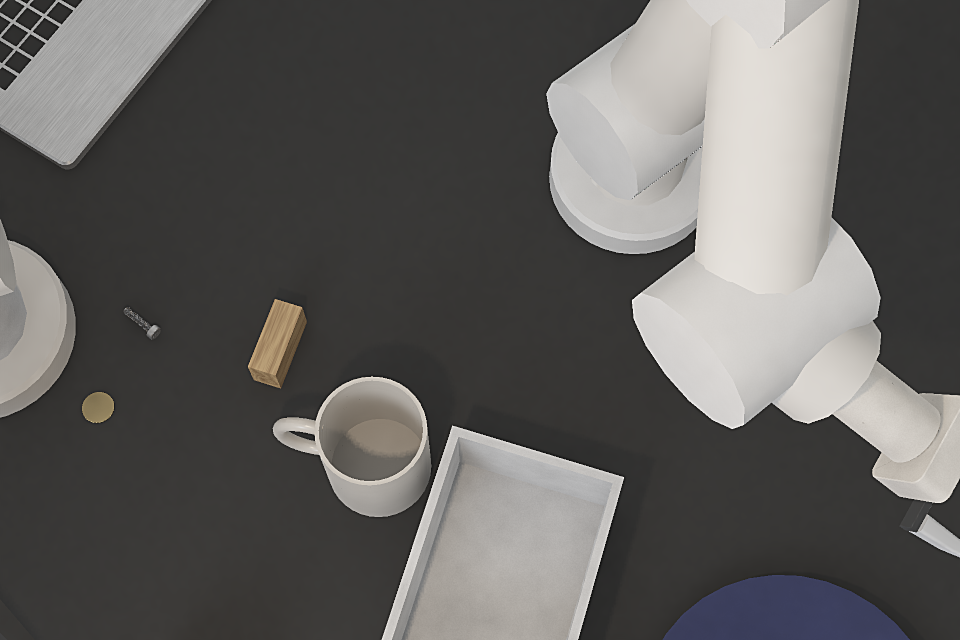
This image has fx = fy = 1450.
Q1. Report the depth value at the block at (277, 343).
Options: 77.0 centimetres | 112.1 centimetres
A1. 112.1 centimetres

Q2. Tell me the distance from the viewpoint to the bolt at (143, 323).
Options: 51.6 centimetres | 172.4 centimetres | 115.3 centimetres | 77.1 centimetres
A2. 115.3 centimetres

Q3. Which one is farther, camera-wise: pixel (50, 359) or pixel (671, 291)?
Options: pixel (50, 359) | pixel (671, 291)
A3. pixel (50, 359)

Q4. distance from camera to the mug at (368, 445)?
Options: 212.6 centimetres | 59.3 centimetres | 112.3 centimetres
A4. 112.3 centimetres

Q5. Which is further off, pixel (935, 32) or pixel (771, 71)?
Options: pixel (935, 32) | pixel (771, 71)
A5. pixel (935, 32)

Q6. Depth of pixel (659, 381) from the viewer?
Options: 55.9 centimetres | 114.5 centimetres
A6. 114.5 centimetres

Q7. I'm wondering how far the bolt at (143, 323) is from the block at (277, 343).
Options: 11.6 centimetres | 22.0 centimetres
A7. 11.6 centimetres

